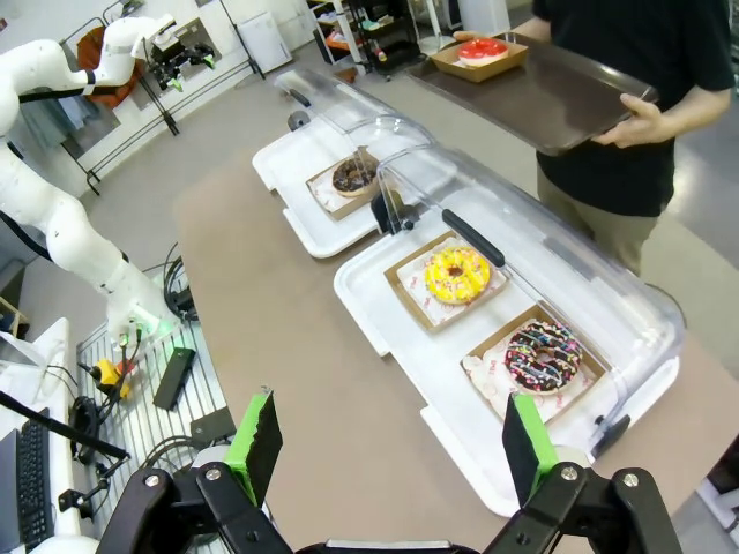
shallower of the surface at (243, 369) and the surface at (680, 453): the surface at (680, 453)
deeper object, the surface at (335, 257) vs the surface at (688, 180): the surface at (688, 180)
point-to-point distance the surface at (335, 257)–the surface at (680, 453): 60.6 centimetres
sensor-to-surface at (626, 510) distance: 7.5 centimetres
